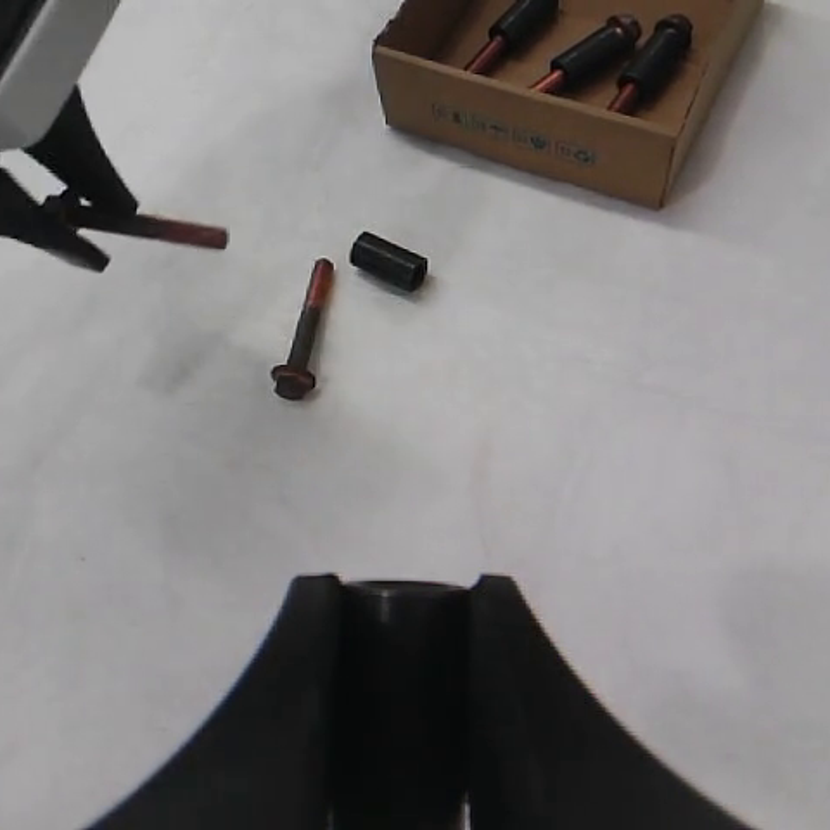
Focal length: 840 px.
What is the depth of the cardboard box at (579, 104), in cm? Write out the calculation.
True size: about 15.3 cm
Edges: (381, 104), (713, 104)
Size in pixels = 713 - 381 = 332 px
Distance = focal length * true size / size in pixels = 840 * 15.3 / 332 = 38.7 cm
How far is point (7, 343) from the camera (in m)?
0.396
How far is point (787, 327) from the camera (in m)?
0.344
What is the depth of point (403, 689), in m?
0.100
